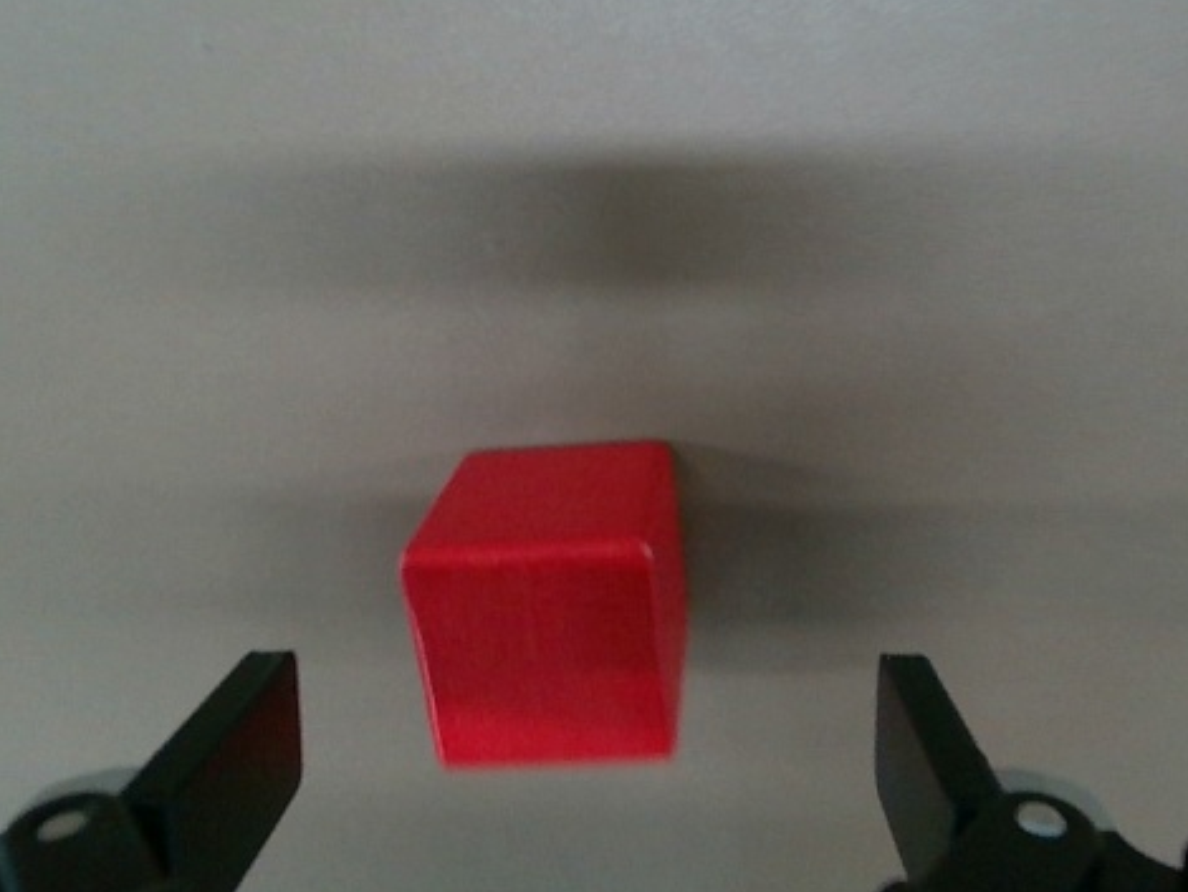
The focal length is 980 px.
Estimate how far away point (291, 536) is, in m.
0.238
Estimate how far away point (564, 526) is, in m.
0.190
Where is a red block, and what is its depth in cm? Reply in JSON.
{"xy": [549, 605], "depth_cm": 18.4}
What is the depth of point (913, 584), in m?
0.230
